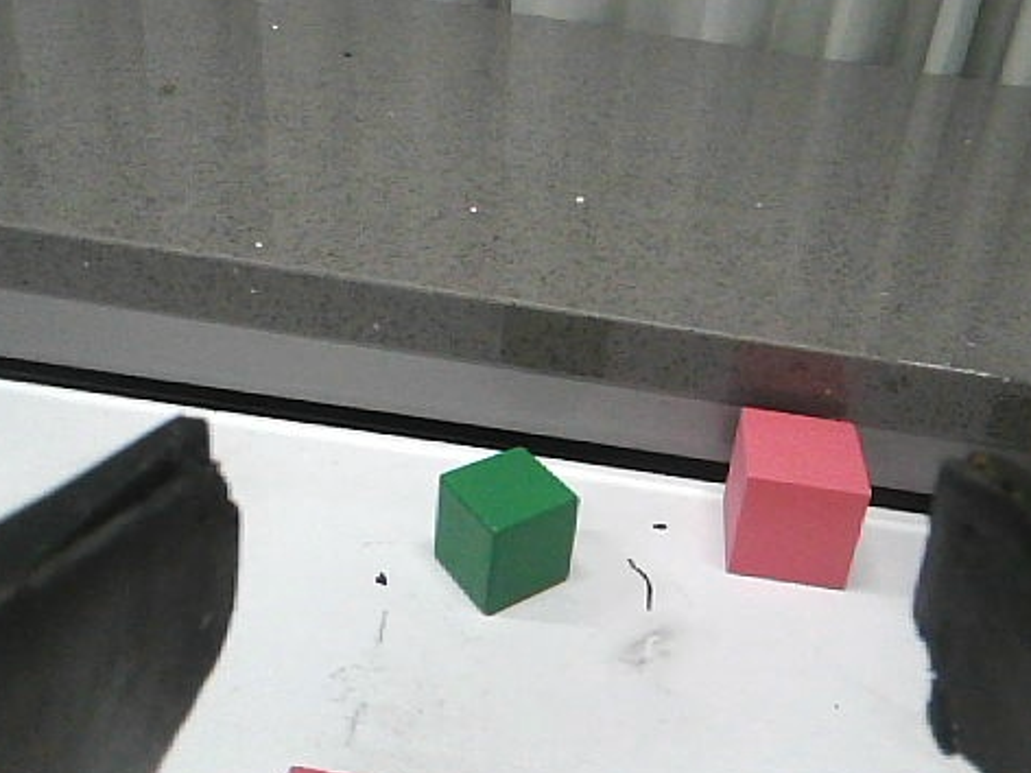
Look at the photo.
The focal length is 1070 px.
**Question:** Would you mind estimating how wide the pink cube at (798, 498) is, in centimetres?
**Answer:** about 7.0 cm

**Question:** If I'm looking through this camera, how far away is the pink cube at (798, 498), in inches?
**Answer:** about 20.1 in

